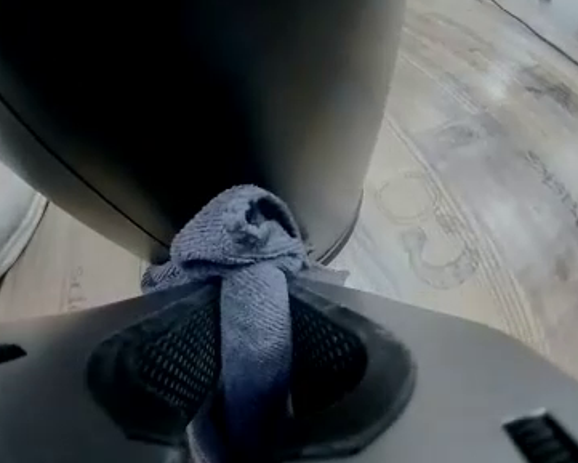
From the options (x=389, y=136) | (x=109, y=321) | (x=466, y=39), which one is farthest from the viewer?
(x=466, y=39)

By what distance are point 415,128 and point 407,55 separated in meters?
0.177

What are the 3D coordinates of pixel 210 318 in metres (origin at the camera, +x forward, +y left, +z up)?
(0.090, 0.028, -0.033)

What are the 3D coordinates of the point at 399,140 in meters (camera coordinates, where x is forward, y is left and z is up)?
(0.236, -0.119, 0.090)

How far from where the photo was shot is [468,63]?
0.941ft

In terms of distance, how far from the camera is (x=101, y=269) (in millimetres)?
204

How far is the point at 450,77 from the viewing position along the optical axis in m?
0.273

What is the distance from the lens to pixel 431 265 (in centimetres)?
18.5

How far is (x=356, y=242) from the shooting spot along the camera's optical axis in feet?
0.653

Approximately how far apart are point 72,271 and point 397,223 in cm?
31.5

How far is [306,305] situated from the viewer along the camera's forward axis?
8.8 cm

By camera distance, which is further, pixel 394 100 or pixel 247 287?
pixel 394 100

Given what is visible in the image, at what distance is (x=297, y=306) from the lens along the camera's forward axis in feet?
0.298

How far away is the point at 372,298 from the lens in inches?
3.50

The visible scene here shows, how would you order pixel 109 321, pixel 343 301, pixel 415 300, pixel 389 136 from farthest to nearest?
1. pixel 389 136
2. pixel 415 300
3. pixel 343 301
4. pixel 109 321

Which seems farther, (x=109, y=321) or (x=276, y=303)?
(x=276, y=303)

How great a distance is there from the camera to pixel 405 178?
0.217 metres

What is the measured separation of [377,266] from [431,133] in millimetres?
162

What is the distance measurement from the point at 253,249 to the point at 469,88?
36.8 centimetres

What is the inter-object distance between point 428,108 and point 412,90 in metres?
0.038

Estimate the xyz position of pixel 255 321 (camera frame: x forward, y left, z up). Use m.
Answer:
(0.086, 0.011, -0.031)

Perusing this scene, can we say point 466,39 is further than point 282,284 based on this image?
Yes

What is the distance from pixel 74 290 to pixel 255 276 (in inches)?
8.97
